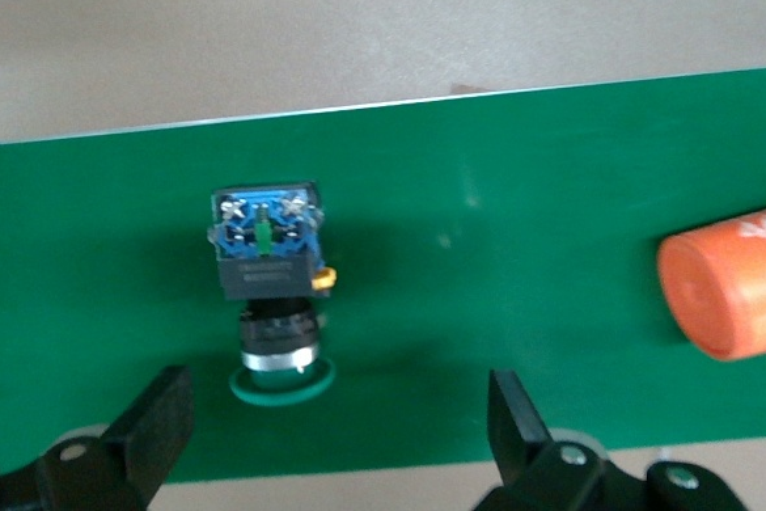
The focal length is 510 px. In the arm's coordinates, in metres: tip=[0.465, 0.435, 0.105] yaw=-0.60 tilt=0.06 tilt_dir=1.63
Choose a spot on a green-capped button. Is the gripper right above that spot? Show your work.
Green-capped button: pixel (269, 275)
Where the gripper would land: (353, 340)
Error right in the image ≈ -0.029 m
Error up in the image ≈ 0.031 m
Image right, in the arm's axes = (cos(yaw), sin(yaw)) = (cos(-0.60), sin(-0.60)) = (0.825, -0.565)
Image up, in the arm's axes = (-sin(yaw), cos(yaw)) = (0.565, 0.825)
Move = error right × image right + error up × image up = -0.029 × (0.825, -0.565) + 0.031 × (0.565, 0.825) = (-0.006, 0.042) m
Goal = tip + move = (0.465, 0.435) + (-0.006, 0.042) = (0.459, 0.477) m
Length of the move = √((-0.006)² + 0.042²) = 0.042 m
Lined up (within 0.02 m)? 0.042 ≥ 0.02, so no
